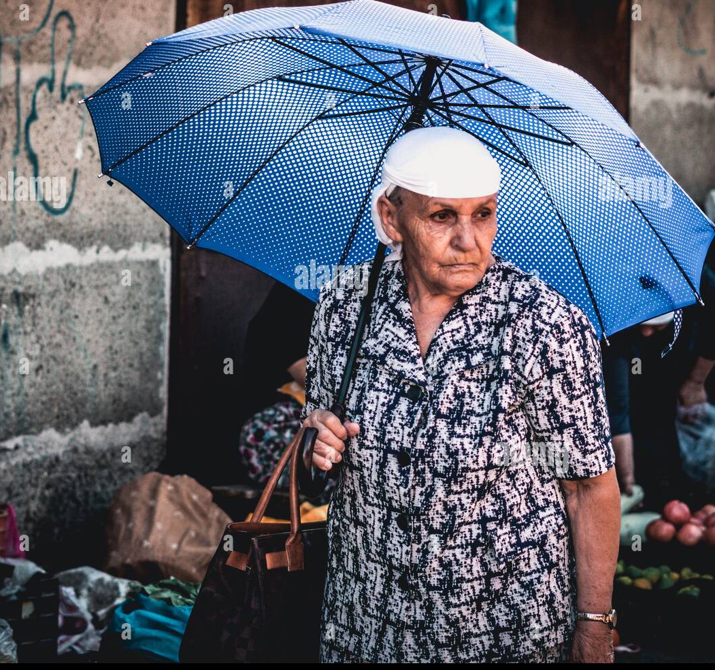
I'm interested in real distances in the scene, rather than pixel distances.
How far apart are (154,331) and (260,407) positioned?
2.08 ft

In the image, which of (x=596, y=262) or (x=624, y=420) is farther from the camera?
(x=624, y=420)

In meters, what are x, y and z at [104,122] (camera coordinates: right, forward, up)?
(-0.72, 2.87, 0.60)

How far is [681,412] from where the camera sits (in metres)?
5.76

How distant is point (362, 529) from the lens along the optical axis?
2.20m

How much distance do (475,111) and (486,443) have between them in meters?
0.91

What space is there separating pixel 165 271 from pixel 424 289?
9.57 ft

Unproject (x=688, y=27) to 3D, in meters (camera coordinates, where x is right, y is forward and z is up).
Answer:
(2.13, 6.59, 1.98)

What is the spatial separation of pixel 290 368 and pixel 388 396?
75.5 inches

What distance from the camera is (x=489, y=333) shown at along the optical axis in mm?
2139

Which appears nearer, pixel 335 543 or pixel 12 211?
pixel 335 543

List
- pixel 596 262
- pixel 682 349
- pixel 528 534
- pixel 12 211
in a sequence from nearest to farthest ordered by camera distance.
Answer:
pixel 528 534, pixel 596 262, pixel 12 211, pixel 682 349

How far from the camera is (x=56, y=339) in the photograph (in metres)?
4.67

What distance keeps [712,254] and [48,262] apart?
393 centimetres

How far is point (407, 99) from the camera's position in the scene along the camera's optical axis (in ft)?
8.46

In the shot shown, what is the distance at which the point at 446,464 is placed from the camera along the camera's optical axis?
208 cm

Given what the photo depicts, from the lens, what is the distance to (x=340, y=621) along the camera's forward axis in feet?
7.34

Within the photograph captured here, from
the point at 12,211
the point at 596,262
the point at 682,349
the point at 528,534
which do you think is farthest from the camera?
the point at 682,349

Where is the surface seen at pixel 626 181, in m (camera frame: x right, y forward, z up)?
(0.66, 2.51, 0.38)

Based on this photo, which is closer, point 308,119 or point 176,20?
point 308,119

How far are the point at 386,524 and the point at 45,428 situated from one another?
2.94m

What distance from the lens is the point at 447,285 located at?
2.17 meters

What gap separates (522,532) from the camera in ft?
6.94
